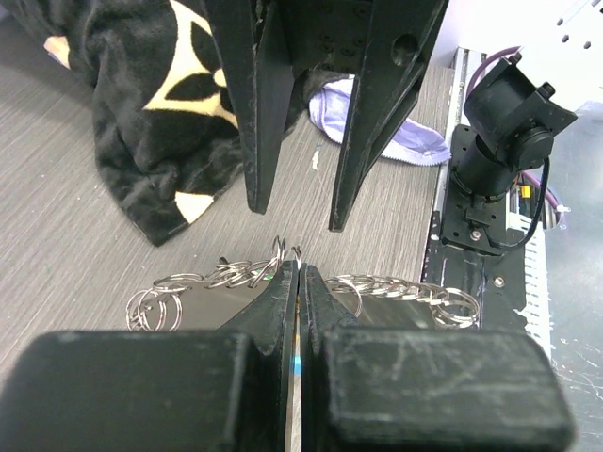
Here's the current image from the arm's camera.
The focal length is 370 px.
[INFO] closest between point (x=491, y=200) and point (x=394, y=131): point (x=394, y=131)
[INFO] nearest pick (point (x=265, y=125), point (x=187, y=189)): point (x=265, y=125)
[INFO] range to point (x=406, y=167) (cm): 47
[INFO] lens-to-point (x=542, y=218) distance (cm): 44
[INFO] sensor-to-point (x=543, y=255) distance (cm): 41
